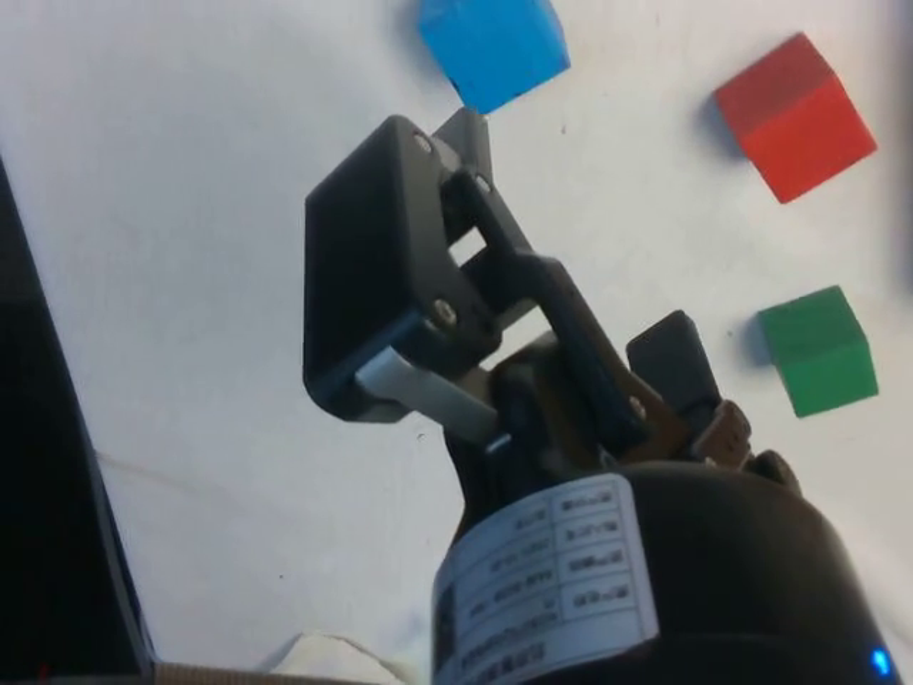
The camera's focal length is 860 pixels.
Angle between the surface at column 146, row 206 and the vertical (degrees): 90 degrees
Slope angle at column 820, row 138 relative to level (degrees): 1 degree
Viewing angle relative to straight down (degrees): 41 degrees
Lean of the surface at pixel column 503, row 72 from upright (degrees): 87 degrees
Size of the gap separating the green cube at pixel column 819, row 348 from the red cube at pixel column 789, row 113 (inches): 4.3 inches
